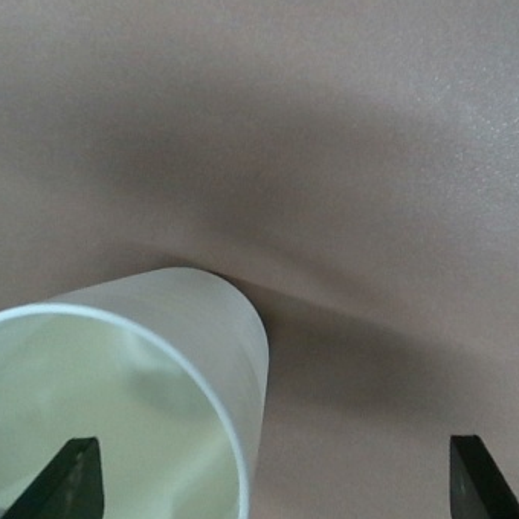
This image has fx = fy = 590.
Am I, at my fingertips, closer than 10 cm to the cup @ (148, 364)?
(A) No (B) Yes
B
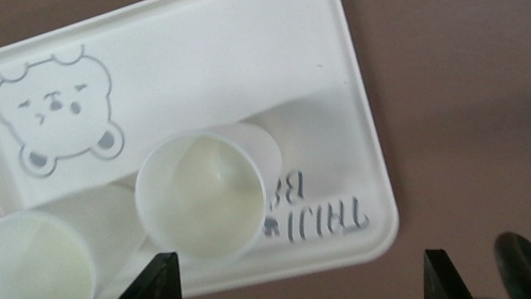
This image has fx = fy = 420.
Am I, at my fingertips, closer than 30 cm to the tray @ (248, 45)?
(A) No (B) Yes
B
